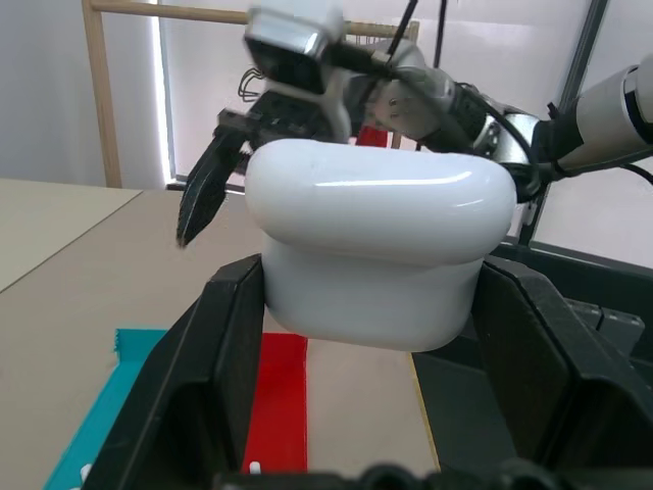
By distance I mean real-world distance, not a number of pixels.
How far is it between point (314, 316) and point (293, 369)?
23.1 cm

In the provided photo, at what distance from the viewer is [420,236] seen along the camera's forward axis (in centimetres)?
7.6

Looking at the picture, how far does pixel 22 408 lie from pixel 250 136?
234mm

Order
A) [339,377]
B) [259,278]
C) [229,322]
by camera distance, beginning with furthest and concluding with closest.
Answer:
[339,377]
[259,278]
[229,322]

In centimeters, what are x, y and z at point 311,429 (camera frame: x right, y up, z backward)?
(-1.0, -12.0, -26.2)

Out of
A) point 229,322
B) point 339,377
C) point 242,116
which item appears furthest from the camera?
point 339,377

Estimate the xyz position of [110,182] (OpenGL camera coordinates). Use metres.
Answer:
(-0.553, 0.166, -1.014)

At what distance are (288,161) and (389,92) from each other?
0.23 metres

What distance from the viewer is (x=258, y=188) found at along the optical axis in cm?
8.1

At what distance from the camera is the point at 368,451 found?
0.25 m

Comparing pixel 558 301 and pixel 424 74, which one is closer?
pixel 558 301

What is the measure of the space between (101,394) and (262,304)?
23.8 cm

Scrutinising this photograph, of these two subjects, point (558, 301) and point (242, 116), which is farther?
point (242, 116)

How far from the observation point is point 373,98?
0.958ft

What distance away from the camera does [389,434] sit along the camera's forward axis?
0.26 m

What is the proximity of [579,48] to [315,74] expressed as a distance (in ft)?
4.14

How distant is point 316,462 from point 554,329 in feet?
0.70

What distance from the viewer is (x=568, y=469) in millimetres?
64

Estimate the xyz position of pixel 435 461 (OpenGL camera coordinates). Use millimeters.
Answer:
(67, -133, -246)

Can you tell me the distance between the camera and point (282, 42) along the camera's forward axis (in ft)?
0.60

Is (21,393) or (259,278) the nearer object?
(259,278)

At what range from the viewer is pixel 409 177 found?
0.253ft

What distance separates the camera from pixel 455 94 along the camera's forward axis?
309 millimetres
